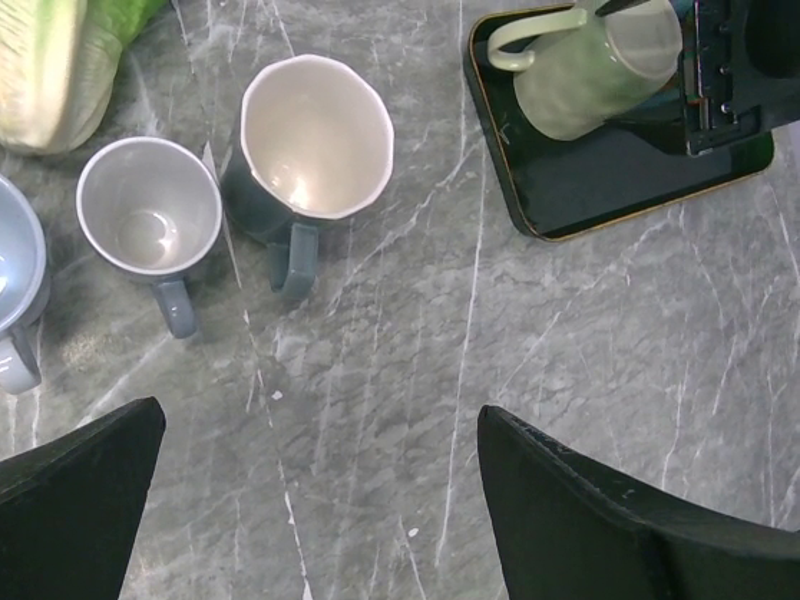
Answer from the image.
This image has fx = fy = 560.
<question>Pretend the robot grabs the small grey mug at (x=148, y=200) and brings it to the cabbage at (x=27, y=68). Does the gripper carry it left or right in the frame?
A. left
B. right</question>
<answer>A.</answer>
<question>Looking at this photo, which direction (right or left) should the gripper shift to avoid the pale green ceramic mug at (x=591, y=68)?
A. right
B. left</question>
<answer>B.</answer>
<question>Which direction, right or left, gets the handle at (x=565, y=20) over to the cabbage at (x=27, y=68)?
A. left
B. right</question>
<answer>A.</answer>
